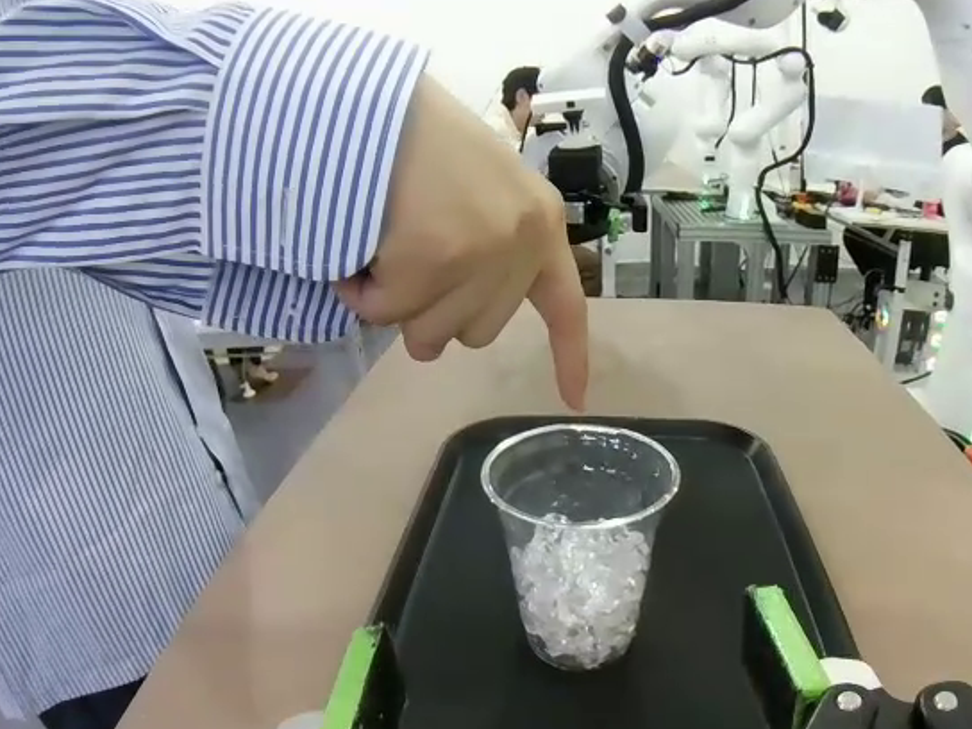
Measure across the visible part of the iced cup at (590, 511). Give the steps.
Real span: about 12.1 cm
Edge pixels: (565, 424), (629, 644)
Span in pixels = sqrt((629 - 565)^2 + (644 - 424)^2) = 229 px
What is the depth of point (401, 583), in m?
0.376
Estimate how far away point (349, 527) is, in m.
0.439
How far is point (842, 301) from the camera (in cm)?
273.3
